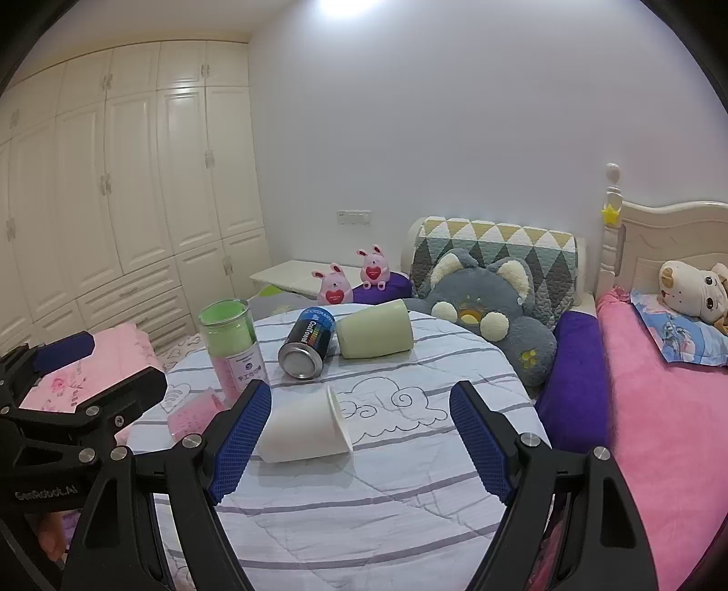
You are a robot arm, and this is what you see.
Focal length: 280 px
Give an estimate of the distance between the grey plush bear at (489, 300) and the wardrobe at (130, 202). Measure in cm.

approx. 199.1 centimeters

What's the minimum gripper opening that fits around the dark can at (301, 356)? Measure in cm.

approx. 5.7 centimeters

Between the wardrobe at (130, 202) and the grey plush bear at (489, 300), which is further from where the shot was taken?

the wardrobe

